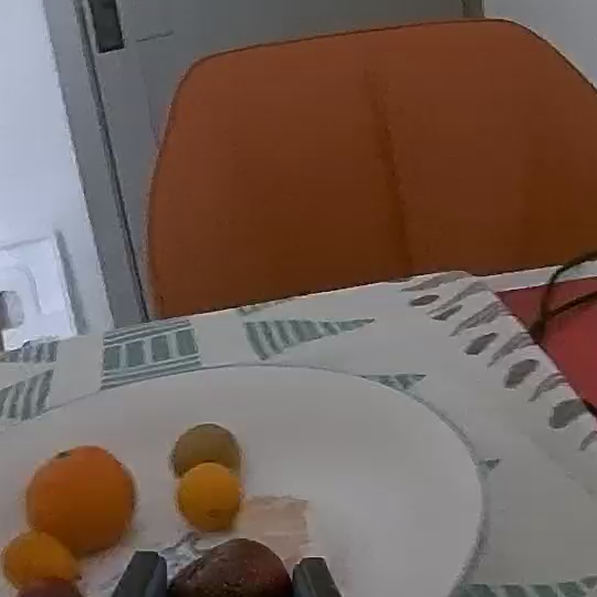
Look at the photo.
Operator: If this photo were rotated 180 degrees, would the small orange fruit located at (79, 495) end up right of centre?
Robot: Yes
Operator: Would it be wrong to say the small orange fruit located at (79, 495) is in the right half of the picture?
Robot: Yes
